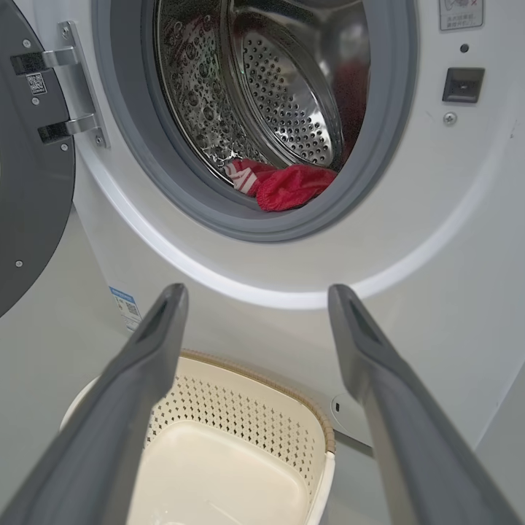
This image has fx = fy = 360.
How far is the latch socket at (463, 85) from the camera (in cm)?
21.0
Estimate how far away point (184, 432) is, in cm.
53.1
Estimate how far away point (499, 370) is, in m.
0.30
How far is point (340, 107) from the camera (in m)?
0.61
